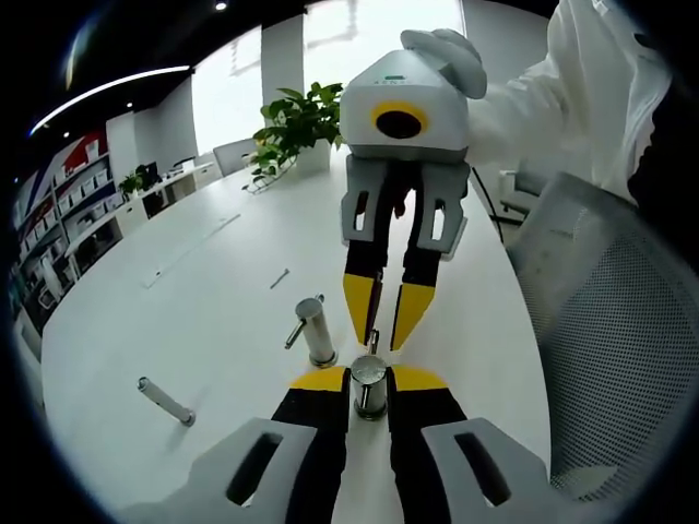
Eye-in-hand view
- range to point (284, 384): 17.0 cm
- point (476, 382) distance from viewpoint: 16.2 cm
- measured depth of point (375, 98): 8.7 cm
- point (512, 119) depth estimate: 15.6 cm
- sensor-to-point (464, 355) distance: 18.7 cm
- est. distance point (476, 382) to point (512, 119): 24.7 cm
